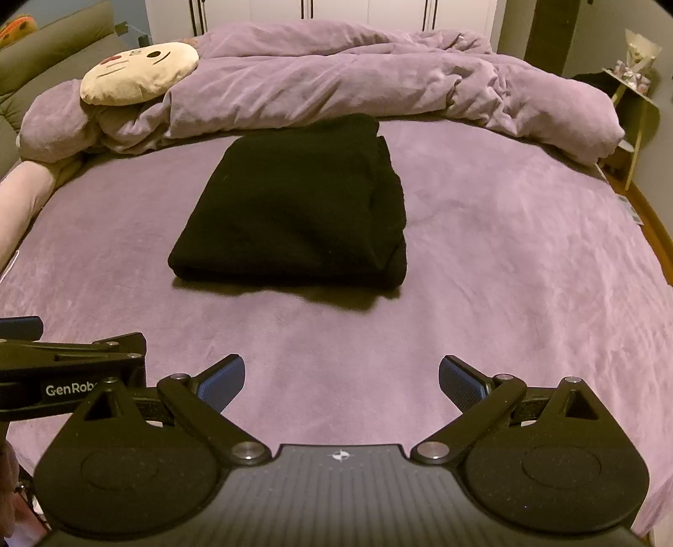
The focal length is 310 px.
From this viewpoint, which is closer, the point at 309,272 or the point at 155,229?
the point at 309,272

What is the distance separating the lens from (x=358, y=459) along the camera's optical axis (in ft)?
0.18

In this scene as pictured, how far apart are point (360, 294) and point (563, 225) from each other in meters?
0.38

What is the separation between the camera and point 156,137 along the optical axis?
0.58 metres

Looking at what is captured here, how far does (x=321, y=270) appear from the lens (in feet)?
1.08

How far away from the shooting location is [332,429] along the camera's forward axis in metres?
0.27

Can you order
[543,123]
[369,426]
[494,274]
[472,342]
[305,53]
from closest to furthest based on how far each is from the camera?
[369,426] < [472,342] < [494,274] < [543,123] < [305,53]

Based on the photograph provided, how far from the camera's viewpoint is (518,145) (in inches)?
22.70

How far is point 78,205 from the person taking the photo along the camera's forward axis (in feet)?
1.61

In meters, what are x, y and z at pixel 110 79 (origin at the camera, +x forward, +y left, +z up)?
(0.441, 0.514, 0.459)

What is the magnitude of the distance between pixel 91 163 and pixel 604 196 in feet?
4.12

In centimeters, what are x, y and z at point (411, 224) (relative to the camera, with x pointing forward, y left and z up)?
(43.1, -9.7, 8.5)

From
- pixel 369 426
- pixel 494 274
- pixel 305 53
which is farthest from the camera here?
pixel 305 53

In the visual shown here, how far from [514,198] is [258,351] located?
0.46 m

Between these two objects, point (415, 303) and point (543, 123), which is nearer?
point (415, 303)

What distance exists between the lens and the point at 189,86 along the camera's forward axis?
1.744ft

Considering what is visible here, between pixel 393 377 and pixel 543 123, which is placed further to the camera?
pixel 543 123

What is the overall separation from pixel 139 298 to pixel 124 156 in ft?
1.59

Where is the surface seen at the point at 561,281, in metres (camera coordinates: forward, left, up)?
(0.367, -0.309, 0.006)

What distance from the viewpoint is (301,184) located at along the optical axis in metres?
0.36

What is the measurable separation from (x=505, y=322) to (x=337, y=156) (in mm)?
294

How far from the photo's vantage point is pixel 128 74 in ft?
1.50

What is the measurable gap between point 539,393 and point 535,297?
1.094 feet
